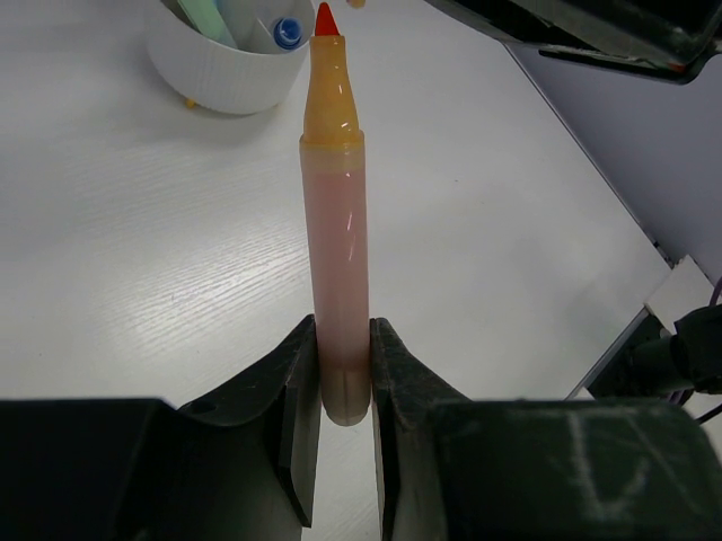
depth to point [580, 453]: 3.2 centimetres
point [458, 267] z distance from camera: 49.5 centimetres
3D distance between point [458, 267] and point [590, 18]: 42.6 centimetres
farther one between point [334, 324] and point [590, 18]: Point [334, 324]
